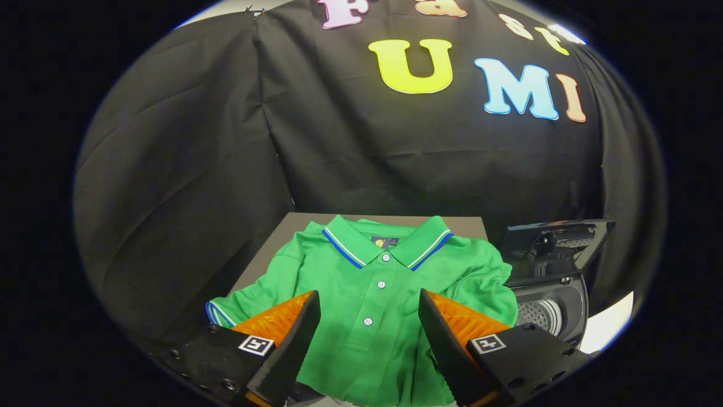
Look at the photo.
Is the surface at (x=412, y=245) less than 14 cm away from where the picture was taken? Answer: no
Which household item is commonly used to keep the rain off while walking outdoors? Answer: An umbrella
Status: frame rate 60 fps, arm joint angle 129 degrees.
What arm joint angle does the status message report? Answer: The reported arm joint angle is 129 degrees.
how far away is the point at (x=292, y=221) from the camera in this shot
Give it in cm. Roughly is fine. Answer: approximately 40 cm
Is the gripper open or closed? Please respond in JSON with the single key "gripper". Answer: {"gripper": "open"}
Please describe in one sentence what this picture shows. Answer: A fisheye view from a gripper shows a green polo shirt laid out between two orange-and-black fingers, with a black cloth backdrop bearing colourful letters behind it.
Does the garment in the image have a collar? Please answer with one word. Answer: Yes
